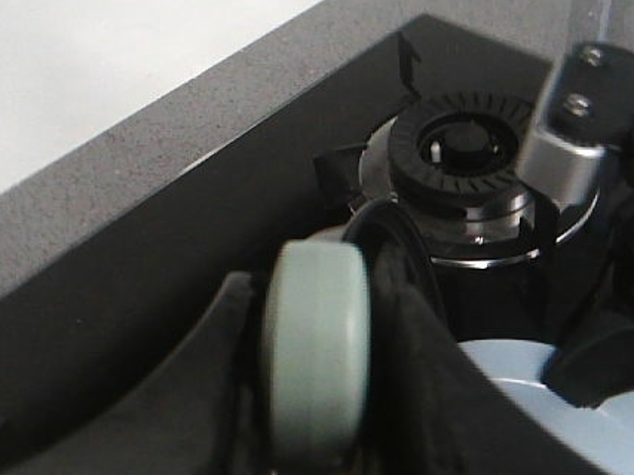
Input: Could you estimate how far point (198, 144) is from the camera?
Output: 59.4 cm.
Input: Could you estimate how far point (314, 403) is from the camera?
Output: 10.0 cm.
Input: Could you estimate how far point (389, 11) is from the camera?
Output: 70.0 cm.
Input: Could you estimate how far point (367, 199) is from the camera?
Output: 50.6 cm.
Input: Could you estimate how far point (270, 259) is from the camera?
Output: 49.7 cm.
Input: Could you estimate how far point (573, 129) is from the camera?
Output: 23.0 cm.
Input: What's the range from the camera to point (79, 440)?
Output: 7.3 cm.
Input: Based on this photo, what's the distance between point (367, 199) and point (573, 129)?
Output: 28.1 cm.
